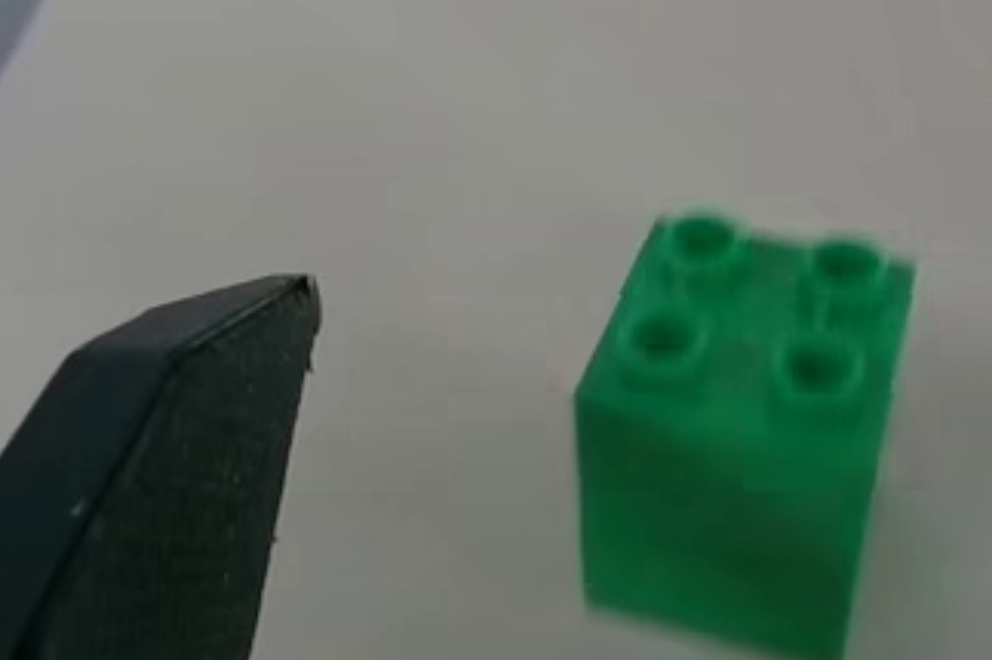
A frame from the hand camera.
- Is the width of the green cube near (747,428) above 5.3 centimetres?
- no
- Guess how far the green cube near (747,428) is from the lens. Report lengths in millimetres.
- 126 millimetres
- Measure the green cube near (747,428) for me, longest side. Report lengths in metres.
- 0.047 metres
